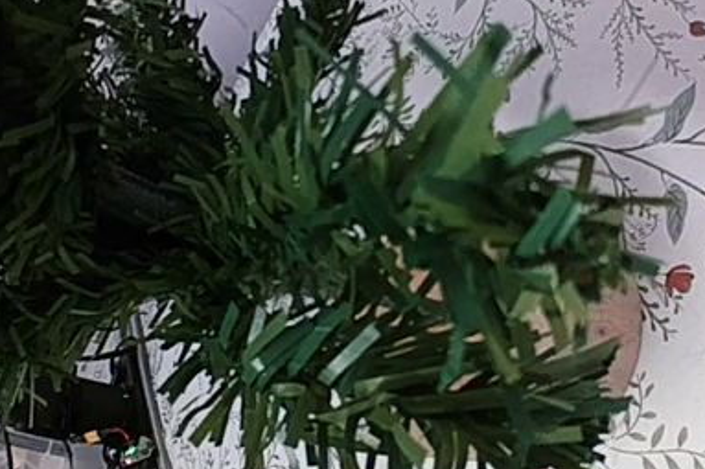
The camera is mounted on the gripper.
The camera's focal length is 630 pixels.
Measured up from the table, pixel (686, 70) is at 0.00 metres.
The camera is 0.20 metres above the table.
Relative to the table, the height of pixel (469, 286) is 0.16 metres.
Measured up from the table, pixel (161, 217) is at 0.16 metres.
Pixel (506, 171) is 0.16 metres above the table.
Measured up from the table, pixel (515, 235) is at 0.16 metres.
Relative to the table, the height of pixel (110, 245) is 0.17 metres.
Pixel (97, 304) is 0.17 metres above the table.
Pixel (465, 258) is 0.16 metres above the table.
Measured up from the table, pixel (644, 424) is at 0.00 metres.
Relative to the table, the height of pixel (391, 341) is 0.15 metres.
